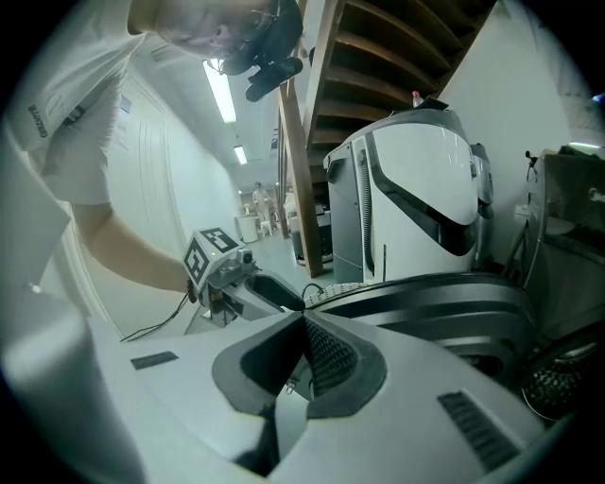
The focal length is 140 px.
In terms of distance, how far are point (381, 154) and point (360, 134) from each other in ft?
0.444

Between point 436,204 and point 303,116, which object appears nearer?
point 436,204

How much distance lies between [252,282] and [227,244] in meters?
0.071

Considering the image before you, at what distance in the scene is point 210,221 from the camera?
1.936 meters

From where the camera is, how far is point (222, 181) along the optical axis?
280.9 centimetres

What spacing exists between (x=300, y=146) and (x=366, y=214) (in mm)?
997

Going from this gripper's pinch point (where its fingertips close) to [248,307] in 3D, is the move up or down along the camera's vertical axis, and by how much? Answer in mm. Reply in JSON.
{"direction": "down", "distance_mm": 32}

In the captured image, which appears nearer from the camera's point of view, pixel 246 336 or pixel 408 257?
pixel 246 336

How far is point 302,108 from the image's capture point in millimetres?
1177

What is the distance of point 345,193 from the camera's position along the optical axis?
0.632m

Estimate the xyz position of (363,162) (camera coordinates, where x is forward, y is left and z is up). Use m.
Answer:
(0.488, -0.225, 0.306)

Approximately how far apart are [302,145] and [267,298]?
1330 mm

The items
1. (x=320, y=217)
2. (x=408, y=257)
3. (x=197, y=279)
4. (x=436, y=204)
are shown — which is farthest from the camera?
(x=320, y=217)

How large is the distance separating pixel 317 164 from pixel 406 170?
1.203m

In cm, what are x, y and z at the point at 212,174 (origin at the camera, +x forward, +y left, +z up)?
(221.3, 169.5, 122.9)

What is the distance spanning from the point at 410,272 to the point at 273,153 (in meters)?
4.283

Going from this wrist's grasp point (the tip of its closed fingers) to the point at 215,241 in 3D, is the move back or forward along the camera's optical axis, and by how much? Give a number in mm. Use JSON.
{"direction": "forward", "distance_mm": 84}

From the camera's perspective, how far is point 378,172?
0.446m

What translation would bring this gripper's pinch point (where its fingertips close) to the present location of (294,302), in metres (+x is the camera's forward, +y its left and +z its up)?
(0.113, 0.010, -0.046)

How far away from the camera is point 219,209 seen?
8.047 feet

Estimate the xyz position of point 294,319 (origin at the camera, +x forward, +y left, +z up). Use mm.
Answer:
(94, 7, -55)

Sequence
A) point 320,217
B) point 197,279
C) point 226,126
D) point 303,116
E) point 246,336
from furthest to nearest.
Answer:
1. point 226,126
2. point 320,217
3. point 303,116
4. point 197,279
5. point 246,336

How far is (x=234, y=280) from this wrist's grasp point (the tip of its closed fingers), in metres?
0.124

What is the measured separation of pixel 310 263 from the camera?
57.52 inches

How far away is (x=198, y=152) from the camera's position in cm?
163.9

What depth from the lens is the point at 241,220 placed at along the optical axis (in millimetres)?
3419

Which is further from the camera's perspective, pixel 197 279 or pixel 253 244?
pixel 253 244
